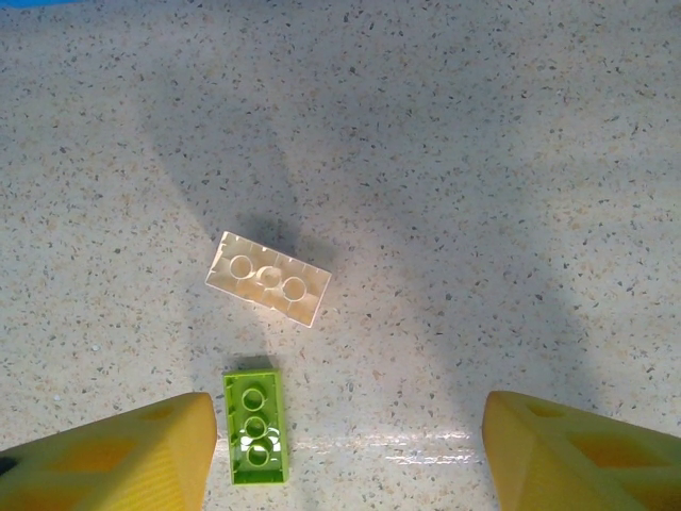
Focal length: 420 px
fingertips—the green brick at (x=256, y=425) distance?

6.6 in

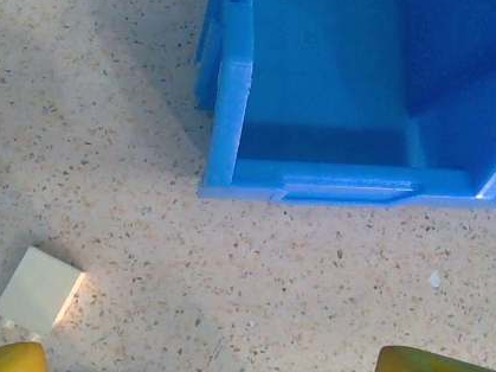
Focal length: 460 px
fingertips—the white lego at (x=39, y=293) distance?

6.7 in

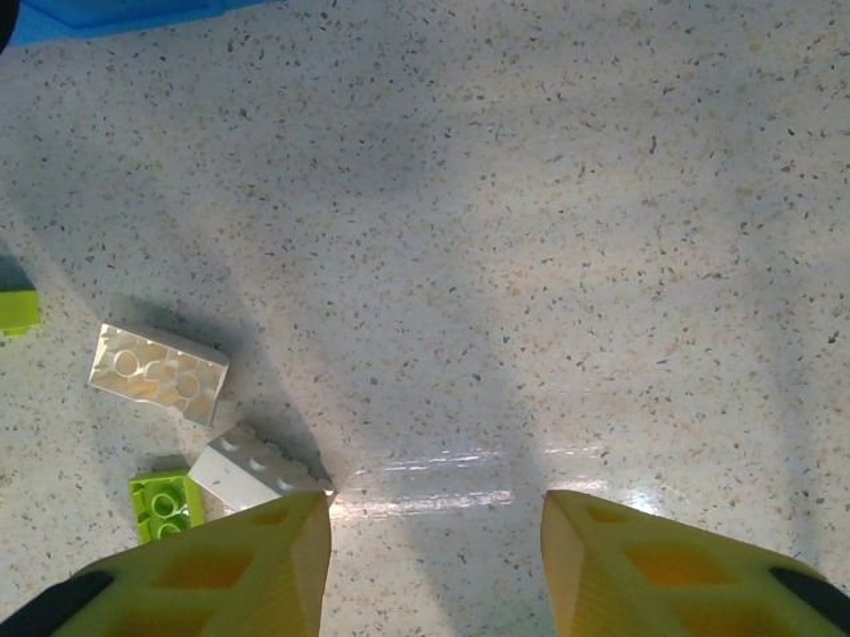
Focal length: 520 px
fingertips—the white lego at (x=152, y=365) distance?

7.9 in

